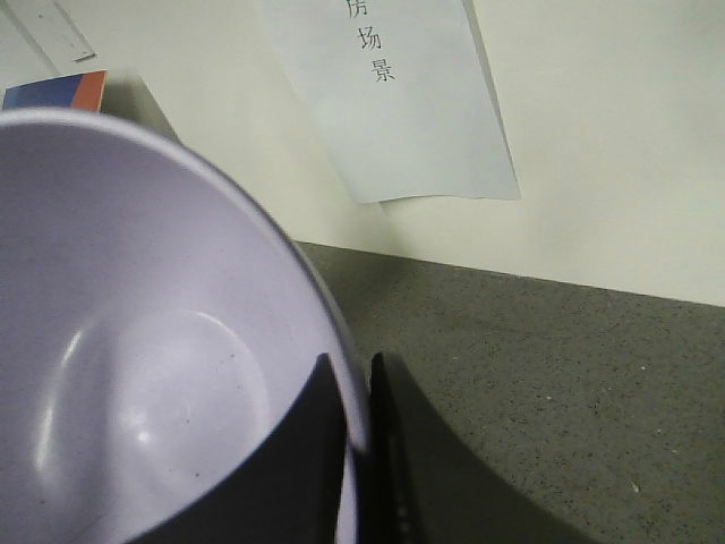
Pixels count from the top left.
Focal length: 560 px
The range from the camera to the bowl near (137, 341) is 161 millimeters.
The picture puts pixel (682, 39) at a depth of 369 millimeters.
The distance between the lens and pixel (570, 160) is 488 millimeters.
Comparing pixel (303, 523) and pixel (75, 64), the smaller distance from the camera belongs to pixel (303, 523).
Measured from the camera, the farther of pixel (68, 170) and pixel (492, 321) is pixel (492, 321).
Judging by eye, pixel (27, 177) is 127 millimeters from the camera.
